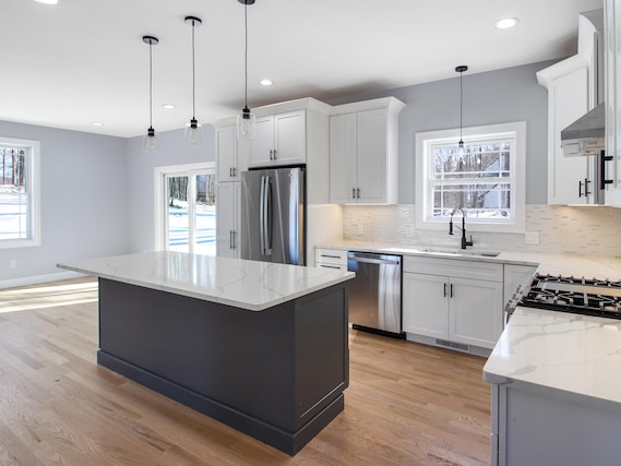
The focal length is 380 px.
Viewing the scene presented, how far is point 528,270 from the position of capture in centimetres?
293

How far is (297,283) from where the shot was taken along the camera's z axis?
7.01 feet

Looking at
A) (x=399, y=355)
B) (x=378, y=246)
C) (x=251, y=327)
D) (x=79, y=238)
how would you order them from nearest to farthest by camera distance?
(x=251, y=327)
(x=399, y=355)
(x=378, y=246)
(x=79, y=238)

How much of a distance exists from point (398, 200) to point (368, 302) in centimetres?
120

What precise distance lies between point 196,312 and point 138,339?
2.47 ft

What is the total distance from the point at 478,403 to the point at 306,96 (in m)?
3.63

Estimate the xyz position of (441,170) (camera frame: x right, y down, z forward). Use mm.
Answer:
(1406, -667, 4030)

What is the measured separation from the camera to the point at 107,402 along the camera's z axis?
263 cm

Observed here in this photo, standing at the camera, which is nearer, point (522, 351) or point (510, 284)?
point (522, 351)

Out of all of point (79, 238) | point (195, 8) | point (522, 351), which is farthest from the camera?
point (79, 238)

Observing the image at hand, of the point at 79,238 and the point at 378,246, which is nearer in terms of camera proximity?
the point at 378,246

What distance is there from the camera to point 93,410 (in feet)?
8.27

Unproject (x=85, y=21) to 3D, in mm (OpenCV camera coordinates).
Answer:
(-1627, -1536, 2828)

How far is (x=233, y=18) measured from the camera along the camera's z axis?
2.74 meters

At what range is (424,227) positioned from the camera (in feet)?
13.3

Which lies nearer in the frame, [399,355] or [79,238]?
[399,355]

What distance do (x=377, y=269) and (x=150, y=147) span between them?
2258 millimetres

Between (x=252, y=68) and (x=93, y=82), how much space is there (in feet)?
6.02

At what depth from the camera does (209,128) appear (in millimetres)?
6218

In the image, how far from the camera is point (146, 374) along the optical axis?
2.82m

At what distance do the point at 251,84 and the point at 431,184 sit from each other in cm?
223

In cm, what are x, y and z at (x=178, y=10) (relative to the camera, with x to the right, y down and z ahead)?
(-90, -152, 264)

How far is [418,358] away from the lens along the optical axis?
10.7 feet
